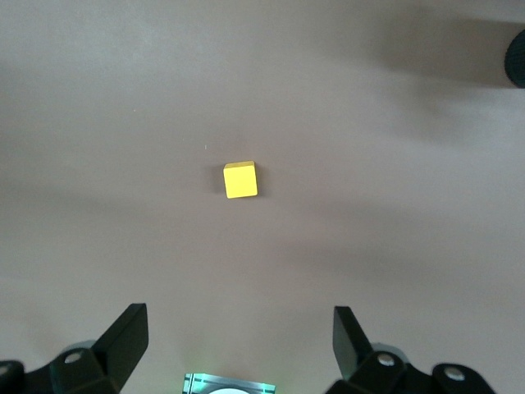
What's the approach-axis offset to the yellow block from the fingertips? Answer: 13.8 in more.
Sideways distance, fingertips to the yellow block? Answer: From here, 1.0 in left.
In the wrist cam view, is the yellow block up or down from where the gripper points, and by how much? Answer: Shift 1.9 in up to line up.
